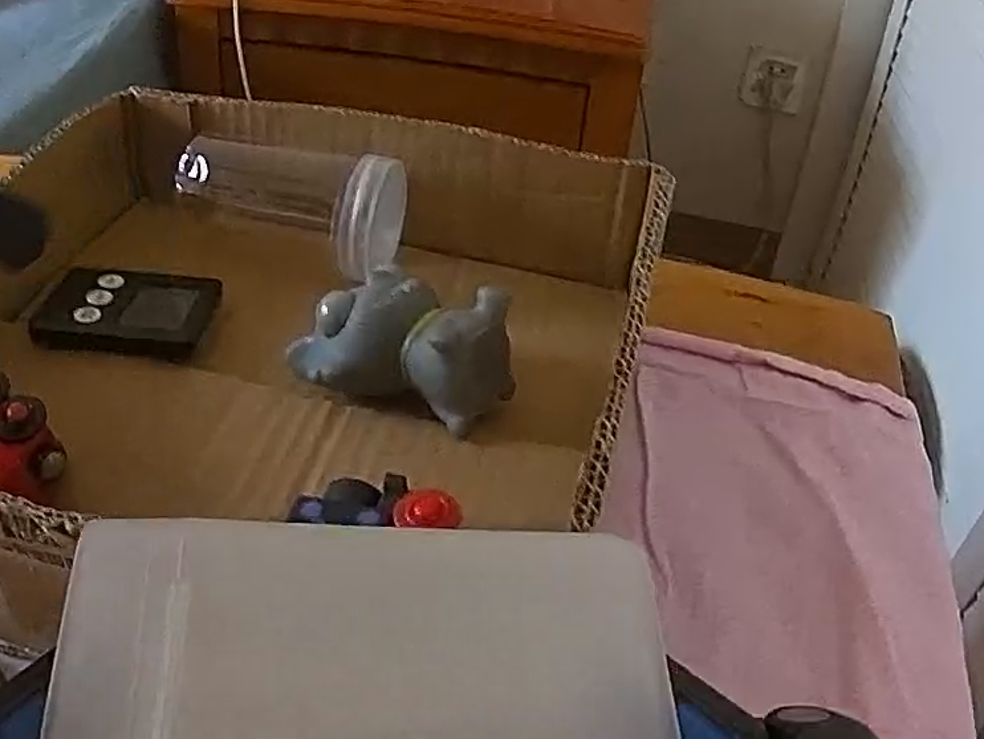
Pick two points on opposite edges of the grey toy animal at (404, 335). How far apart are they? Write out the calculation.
Real span ≈ 7.2 cm
Edge pixels: (318, 303), (512, 375)
Apparent span = √((512 − 318)² + (375 − 303)²) = 207 px
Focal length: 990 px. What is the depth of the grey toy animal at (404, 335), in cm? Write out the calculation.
Depth = focal length × real span ÷ apparent span = 990 × 7.2 ÷ 207 = 34.4 cm
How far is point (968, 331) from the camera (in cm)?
77.9
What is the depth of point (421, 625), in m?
0.110
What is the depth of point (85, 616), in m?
0.110
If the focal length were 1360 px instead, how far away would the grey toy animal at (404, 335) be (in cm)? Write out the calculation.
Depth = focal length × real span ÷ apparent span = 1360 × 7.2 ÷ 207 = 47.3 cm
